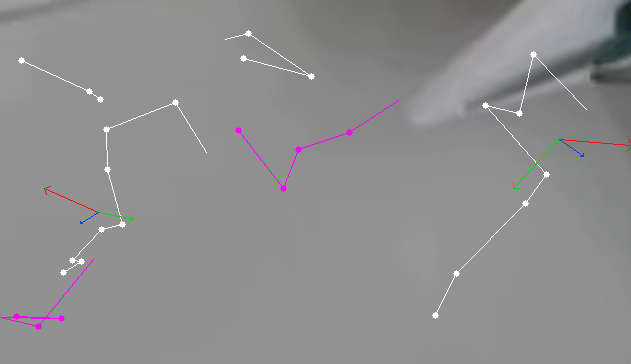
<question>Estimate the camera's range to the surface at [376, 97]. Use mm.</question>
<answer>770</answer>
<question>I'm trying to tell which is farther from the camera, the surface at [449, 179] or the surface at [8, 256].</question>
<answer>surface at [449, 179]</answer>
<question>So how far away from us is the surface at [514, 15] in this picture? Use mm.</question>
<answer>509</answer>
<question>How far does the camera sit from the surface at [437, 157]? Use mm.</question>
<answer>773</answer>
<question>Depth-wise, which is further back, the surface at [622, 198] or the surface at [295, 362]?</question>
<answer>surface at [622, 198]</answer>
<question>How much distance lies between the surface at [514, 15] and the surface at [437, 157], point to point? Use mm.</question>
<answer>275</answer>
